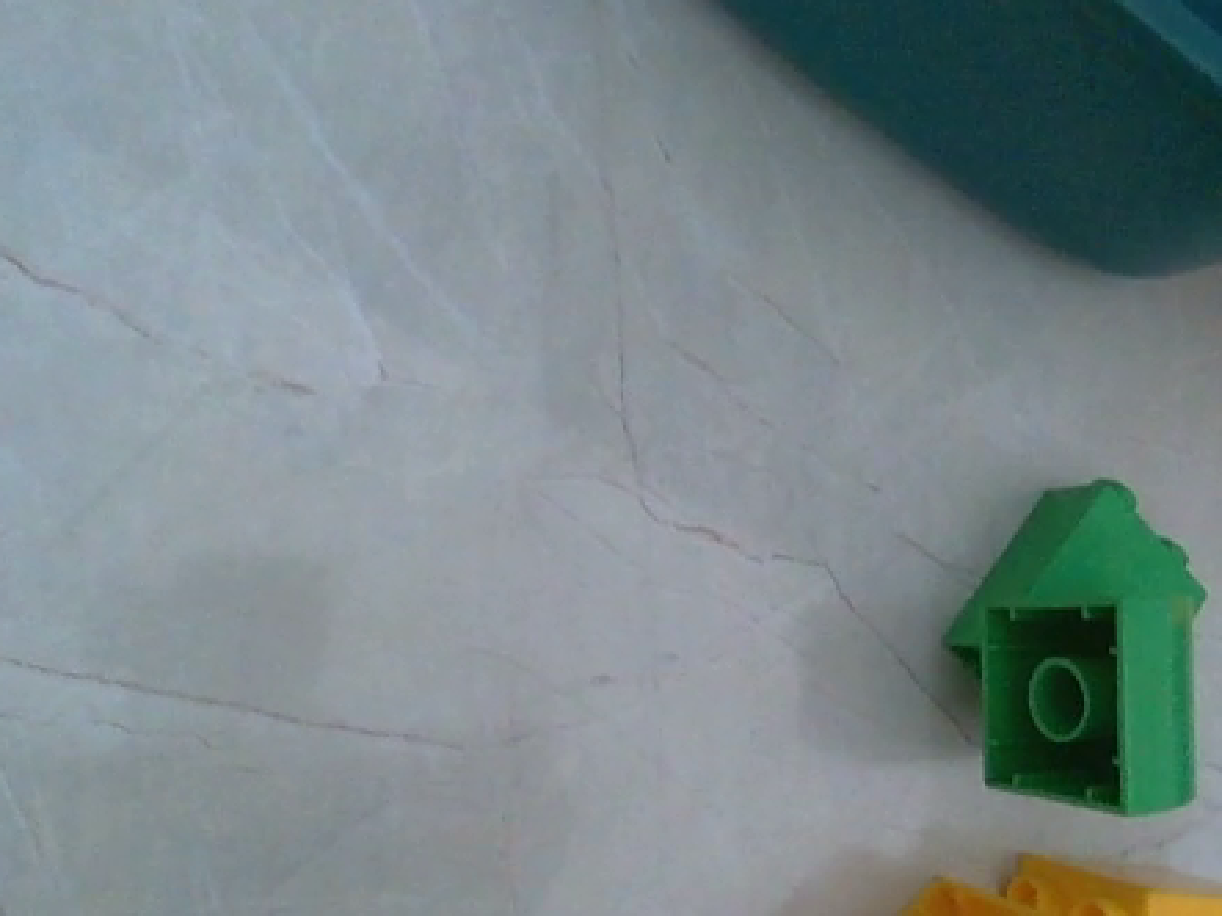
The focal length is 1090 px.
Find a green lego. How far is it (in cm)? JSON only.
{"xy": [1085, 682], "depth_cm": 16.1}
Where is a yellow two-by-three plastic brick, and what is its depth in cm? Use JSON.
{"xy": [1121, 911], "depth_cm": 17.6}
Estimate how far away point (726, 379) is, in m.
0.19
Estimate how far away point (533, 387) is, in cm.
17.5
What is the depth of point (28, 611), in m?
0.15
